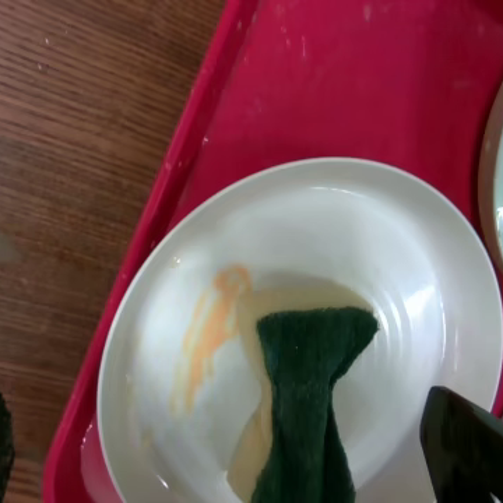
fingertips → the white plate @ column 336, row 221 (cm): 12.1
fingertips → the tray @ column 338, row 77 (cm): 15.4
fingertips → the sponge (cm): 11.5
